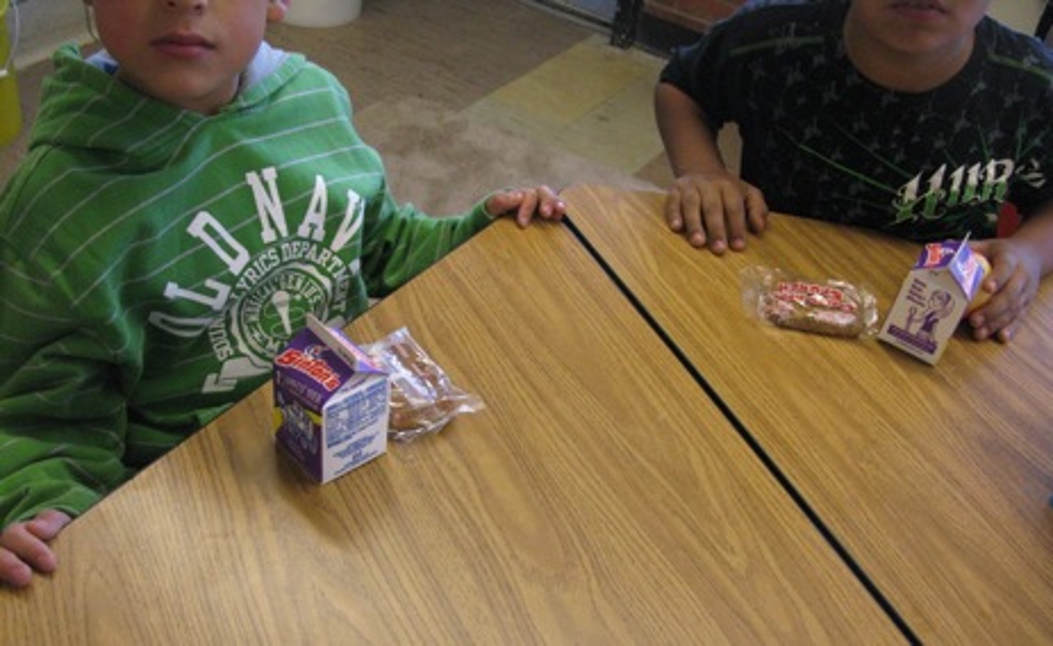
* **the milk carton at pixel (328, 403) aperture needed (cm):** 7.9
* **length of the clear plastic wrapper at pixel (808, 303) (cm):** 11.8
* **the clear plastic wrapper at pixel (808, 303) vs the milk carton at pixel (328, 403) nearer:** milk carton
* **the hood of sweatshirt distance from lens (cm):** 112.0
